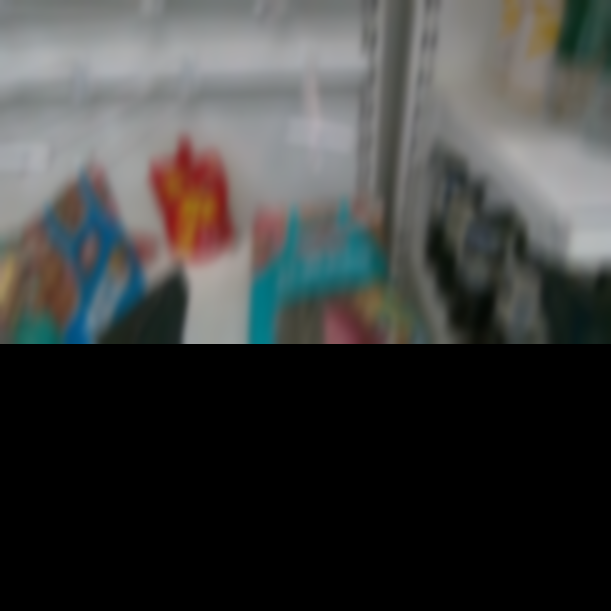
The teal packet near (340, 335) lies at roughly 44 cm from the camera.
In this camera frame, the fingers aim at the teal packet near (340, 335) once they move down.
